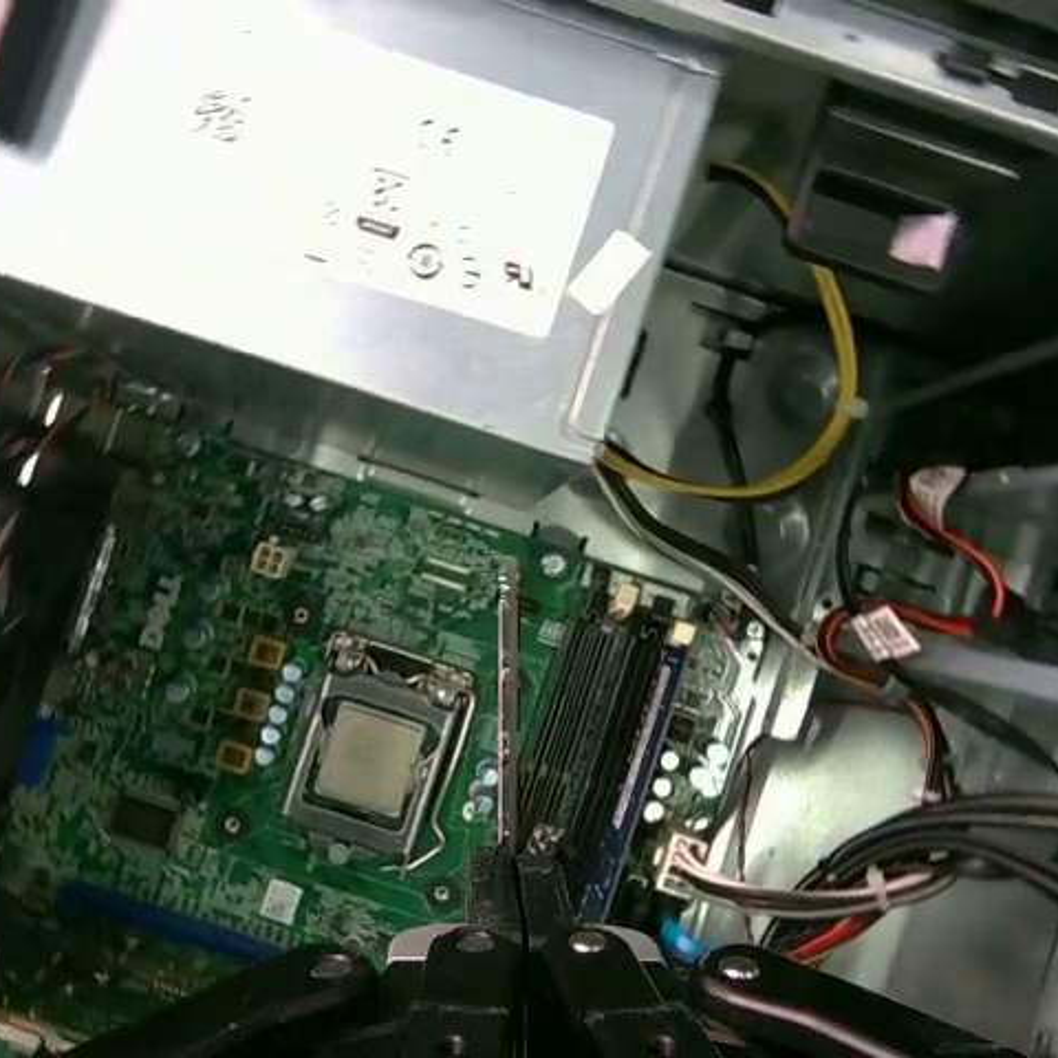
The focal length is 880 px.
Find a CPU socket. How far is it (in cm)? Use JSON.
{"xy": [391, 710], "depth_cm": 29.5}
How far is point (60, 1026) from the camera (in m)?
0.226
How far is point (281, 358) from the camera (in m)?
0.160
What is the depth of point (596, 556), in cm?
31.1
